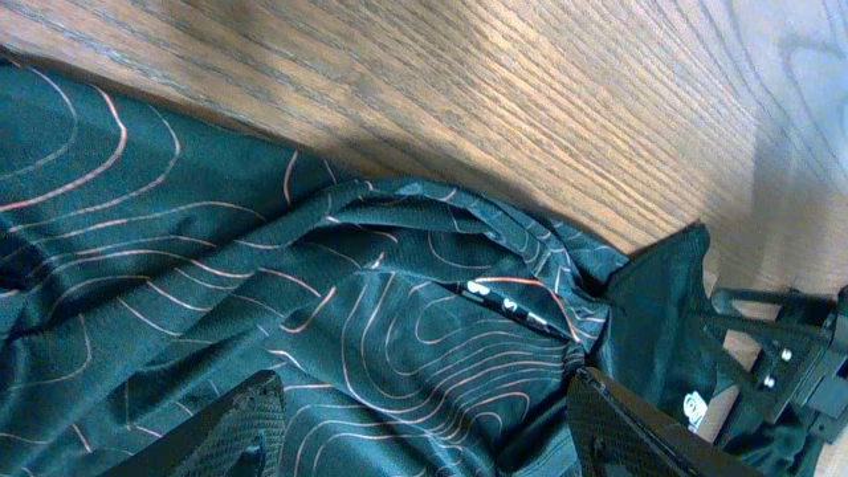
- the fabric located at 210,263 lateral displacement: 81 millimetres left.
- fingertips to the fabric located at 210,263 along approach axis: 69 millimetres.
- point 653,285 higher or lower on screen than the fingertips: Higher.
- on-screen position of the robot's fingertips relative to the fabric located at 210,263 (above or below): Below.
